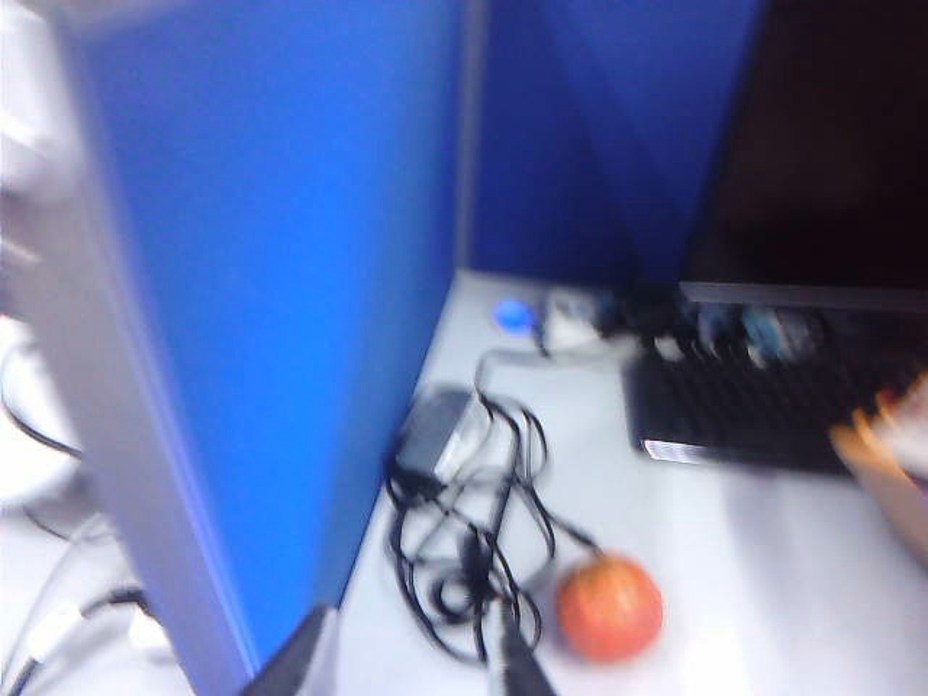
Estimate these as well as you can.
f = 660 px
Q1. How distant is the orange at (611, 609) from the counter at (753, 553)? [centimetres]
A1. Best guess: 19 centimetres.

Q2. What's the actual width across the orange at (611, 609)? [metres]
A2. roughly 0.08 metres

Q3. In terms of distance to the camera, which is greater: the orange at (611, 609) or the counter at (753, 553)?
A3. The counter sits farther back.

